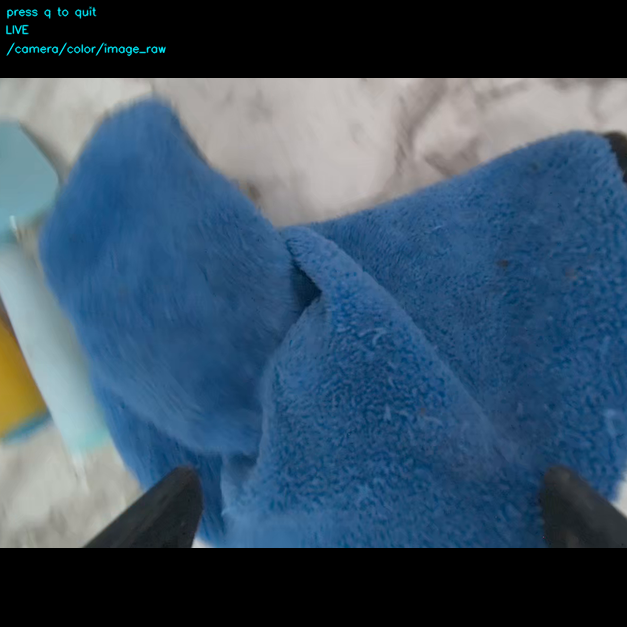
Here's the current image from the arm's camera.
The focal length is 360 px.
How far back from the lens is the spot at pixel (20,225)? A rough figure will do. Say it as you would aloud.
twenty-one centimetres
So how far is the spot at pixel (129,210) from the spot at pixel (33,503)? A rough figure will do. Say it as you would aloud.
twenty centimetres
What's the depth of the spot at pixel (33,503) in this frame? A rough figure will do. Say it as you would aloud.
twenty-four centimetres
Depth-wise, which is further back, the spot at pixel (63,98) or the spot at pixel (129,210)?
the spot at pixel (63,98)
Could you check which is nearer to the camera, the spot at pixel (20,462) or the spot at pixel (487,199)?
the spot at pixel (487,199)
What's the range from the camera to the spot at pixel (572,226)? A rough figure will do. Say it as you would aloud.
eleven centimetres
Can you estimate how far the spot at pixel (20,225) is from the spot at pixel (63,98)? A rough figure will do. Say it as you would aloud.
nine centimetres
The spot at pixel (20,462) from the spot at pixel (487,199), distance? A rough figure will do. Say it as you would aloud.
thirty centimetres
